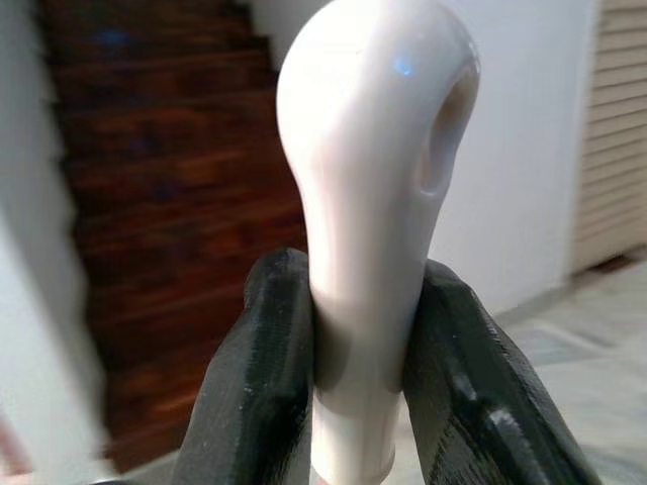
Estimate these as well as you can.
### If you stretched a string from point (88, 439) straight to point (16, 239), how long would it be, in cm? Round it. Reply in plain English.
Straight-line distance, point (88, 439) to point (16, 239): 43 cm.

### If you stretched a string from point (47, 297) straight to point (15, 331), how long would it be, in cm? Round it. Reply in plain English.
Straight-line distance, point (47, 297) to point (15, 331): 9 cm.

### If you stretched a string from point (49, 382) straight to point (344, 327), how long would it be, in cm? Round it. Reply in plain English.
Straight-line distance, point (49, 382) to point (344, 327): 96 cm.

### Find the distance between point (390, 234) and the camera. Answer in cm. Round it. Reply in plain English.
Point (390, 234) sits 6 cm from the camera.

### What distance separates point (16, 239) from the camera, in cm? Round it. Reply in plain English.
Looking through the camera, point (16, 239) is about 79 cm away.

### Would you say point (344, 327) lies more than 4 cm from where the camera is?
Yep.

